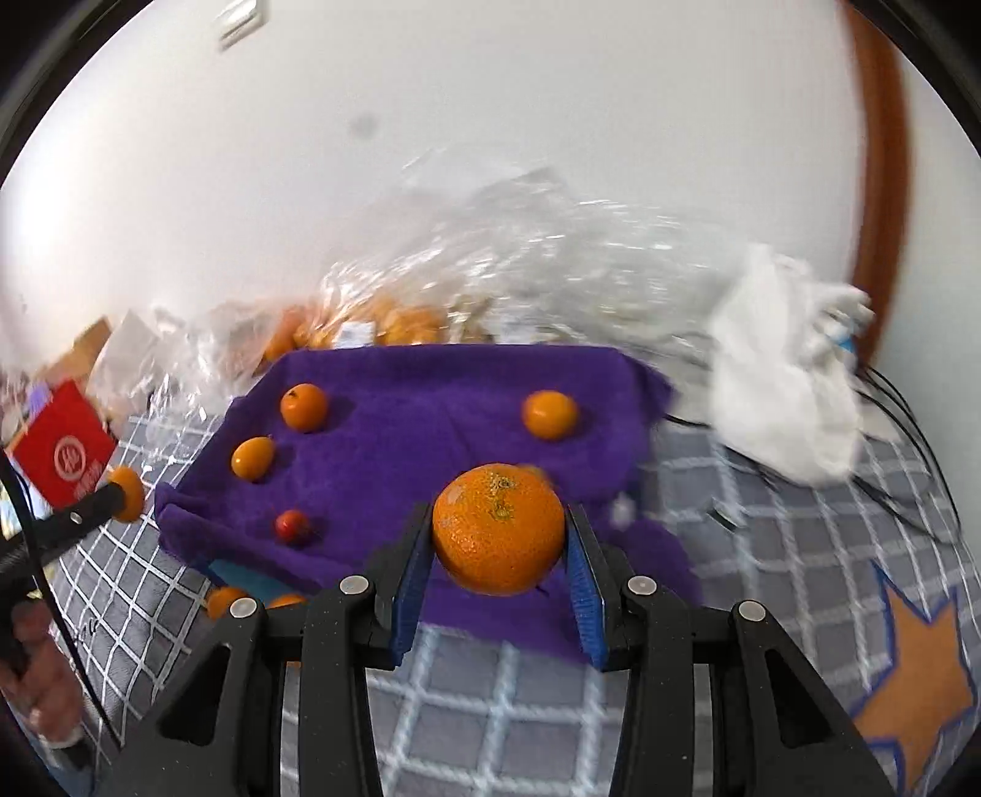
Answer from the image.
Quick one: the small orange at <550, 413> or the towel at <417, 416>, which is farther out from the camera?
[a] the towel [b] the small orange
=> [a] the towel
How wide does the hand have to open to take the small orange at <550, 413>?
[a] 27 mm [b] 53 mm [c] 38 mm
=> [c] 38 mm
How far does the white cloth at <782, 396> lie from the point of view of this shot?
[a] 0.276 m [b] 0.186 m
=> [b] 0.186 m
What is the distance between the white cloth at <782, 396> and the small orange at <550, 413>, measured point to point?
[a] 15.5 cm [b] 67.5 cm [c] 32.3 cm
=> [a] 15.5 cm
